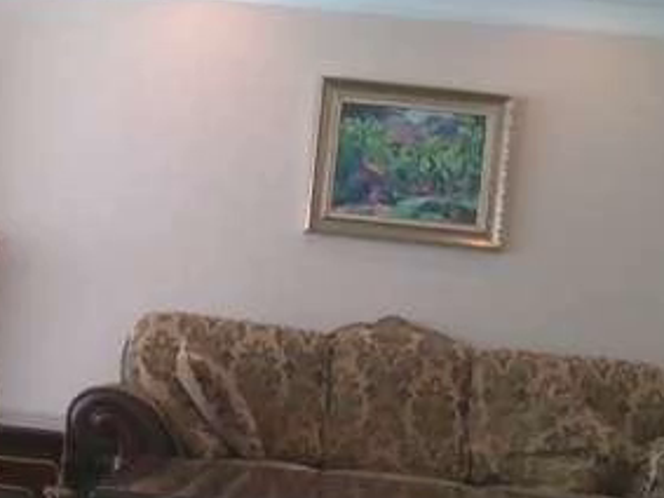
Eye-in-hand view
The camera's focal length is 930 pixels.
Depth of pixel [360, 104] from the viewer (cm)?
about 375.6 centimeters
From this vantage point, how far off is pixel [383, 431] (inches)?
about 129.1 inches
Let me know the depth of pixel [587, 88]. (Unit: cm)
about 390.4 centimeters
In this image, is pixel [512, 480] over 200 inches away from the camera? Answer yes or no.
no
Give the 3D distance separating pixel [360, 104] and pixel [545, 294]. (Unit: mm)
about 1031 millimeters
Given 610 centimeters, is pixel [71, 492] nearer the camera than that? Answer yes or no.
yes
